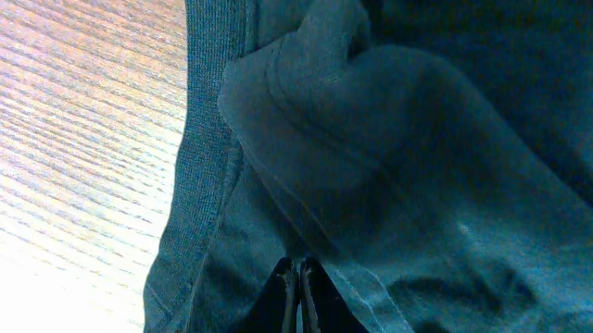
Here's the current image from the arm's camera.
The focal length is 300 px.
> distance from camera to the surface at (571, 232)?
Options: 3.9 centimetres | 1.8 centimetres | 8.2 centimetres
8.2 centimetres
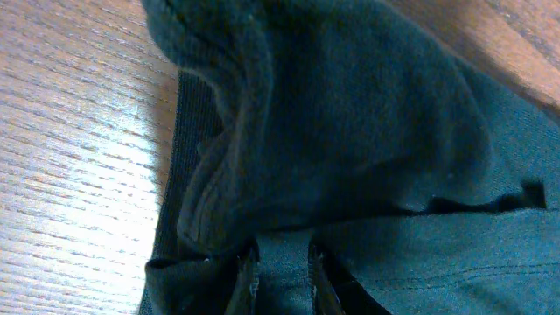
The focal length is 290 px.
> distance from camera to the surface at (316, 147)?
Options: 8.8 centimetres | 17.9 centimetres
8.8 centimetres
